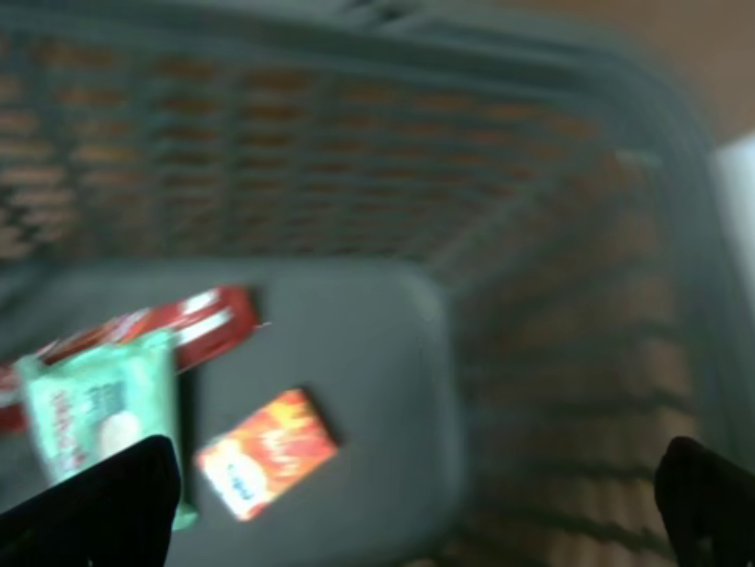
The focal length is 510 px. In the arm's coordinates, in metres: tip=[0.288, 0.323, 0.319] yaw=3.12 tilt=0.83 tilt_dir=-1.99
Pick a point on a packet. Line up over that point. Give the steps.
Packet: pixel (96, 396)
Where the gripper would land: (248, 444)
Offset right in the image ~ -0.094 m
Offset up in the image ~ 0.027 m
Image right, in the arm's axes = (cos(yaw), sin(yaw)) = (cos(3.12), sin(3.12)) = (-1.000, 0.022)
Image up, in the arm's axes = (-sin(yaw), cos(yaw)) = (-0.022, -1.000)
Move = offset right * image right + offset up * image up = -0.094 * (-1.000, 0.022) + 0.027 * (-0.022, -1.000) = (0.093, -0.029) m
Goal = tip + move = (0.288, 0.323) + (0.093, -0.029) = (0.381, 0.294) m
Length of the move = sqrt(0.093**2 + (-0.029)**2) = 0.097 m
Already lined up (within 0.02 m)? 0.097 >= 0.02, so no
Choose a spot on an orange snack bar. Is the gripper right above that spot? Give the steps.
Orange snack bar: pixel (265, 455)
Where the gripper would land: (248, 444)
Offset right in the image ~ 0.012 m
Offset up in the image ~ -0.007 m
Image right, in the arm's axes = (cos(yaw), sin(yaw)) = (cos(3.12), sin(3.12)) = (-1.000, 0.022)
Image up, in the arm's axes = (-sin(yaw), cos(yaw)) = (-0.022, -1.000)
Move = offset right * image right + offset up * image up = 0.012 * (-1.000, 0.022) + (-0.007) * (-0.022, -1.000) = (-0.012, 0.007) m
Goal = tip + move = (0.288, 0.323) + (-0.012, 0.007) = (0.276, 0.330) m
Length of the move = sqrt((-0.012)**2 + 0.007**2) = 0.014 m
Lined up (within 0.02 m)? 0.014 < 0.02, so yes
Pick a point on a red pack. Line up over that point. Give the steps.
Red pack: pixel (213, 322)
Where the gripper would land: (248, 444)
Offset right in the image ~ -0.033 m
Offset up in the image ~ 0.083 m
Image right, in the arm's axes = (cos(yaw), sin(yaw)) = (cos(3.12), sin(3.12)) = (-1.000, 0.022)
Image up, in the arm's axes = (-sin(yaw), cos(yaw)) = (-0.022, -1.000)
Move = offset right * image right + offset up * image up = -0.033 * (-1.000, 0.022) + 0.083 * (-0.022, -1.000) = (0.031, -0.084) m
Goal = tip + move = (0.288, 0.323) + (0.031, -0.084) = (0.319, 0.239) m
Length of the move = sqrt(0.031**2 + (-0.084)**2) = 0.090 m
Already lined up (within 0.02 m)? 0.090 >= 0.02, so no
